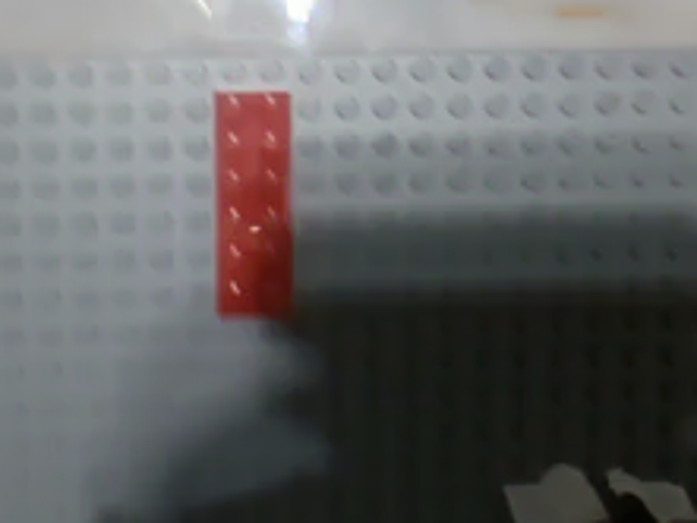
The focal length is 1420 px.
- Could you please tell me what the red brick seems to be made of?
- The red brick seems to be made of shiny plastic.
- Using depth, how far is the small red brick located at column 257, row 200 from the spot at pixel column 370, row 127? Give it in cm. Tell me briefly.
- Looks like 3.0 cm.
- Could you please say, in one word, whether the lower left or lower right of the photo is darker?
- Right
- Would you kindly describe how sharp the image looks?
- The image looks rather soft and blurry.
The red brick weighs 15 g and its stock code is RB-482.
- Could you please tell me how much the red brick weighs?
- The red brick weighs 15 g.
